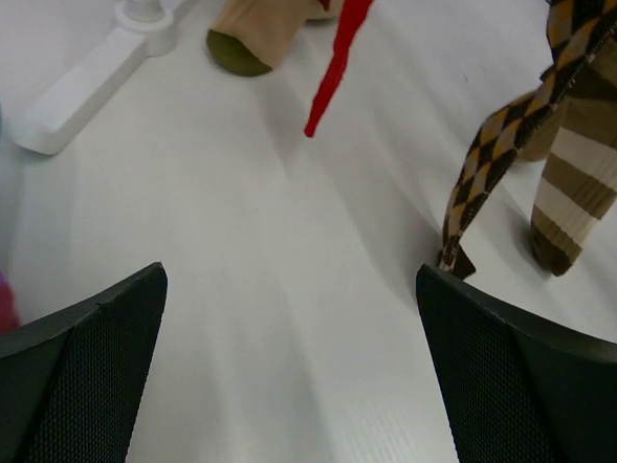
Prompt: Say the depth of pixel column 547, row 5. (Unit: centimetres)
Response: 67 centimetres

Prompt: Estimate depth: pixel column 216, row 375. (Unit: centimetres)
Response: 24 centimetres

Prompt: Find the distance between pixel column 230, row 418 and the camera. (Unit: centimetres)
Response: 23 centimetres

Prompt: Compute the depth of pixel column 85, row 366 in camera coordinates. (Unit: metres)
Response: 0.09 metres

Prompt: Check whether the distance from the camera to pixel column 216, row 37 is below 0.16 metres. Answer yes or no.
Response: No

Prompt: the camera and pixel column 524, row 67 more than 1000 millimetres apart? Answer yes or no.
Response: No

